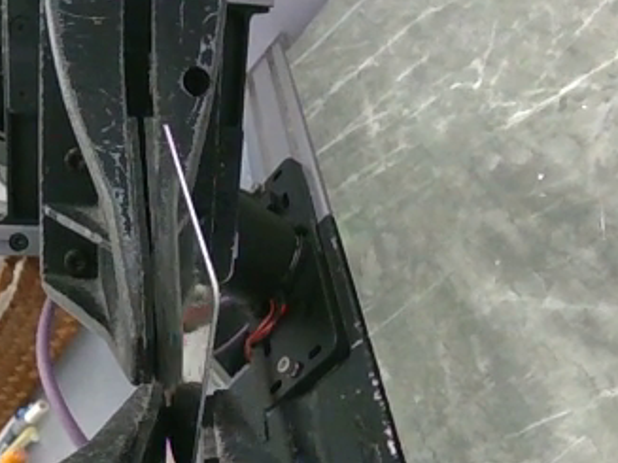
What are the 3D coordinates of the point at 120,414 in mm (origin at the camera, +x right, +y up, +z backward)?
(-32, -31, -119)

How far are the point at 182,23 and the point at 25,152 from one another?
65mm

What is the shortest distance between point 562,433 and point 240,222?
228 millimetres

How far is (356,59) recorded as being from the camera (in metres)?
0.574

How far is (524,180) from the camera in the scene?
0.373m

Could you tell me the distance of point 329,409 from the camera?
39.9 centimetres

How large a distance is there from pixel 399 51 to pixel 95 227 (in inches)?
14.57

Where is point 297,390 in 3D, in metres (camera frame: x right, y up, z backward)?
(-0.007, -0.091, -0.423)

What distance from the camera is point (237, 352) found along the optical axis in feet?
1.586

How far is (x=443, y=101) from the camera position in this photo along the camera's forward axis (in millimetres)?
459

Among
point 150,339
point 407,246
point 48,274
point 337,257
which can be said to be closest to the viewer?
point 150,339

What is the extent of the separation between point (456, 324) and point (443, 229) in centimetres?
6.1

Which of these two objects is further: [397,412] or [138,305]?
[397,412]

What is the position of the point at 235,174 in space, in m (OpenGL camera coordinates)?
(-0.023, 0.017, -0.231)

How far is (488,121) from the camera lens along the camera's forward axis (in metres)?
0.417

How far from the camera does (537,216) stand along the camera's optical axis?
35.5cm

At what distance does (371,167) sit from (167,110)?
1.007ft

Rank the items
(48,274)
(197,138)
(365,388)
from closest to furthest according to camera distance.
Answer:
(197,138), (48,274), (365,388)

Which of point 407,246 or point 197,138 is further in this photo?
point 407,246

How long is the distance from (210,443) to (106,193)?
80 millimetres

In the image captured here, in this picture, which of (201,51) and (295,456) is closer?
(201,51)

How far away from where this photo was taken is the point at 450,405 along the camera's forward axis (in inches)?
13.34

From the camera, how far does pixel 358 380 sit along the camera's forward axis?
0.392 meters
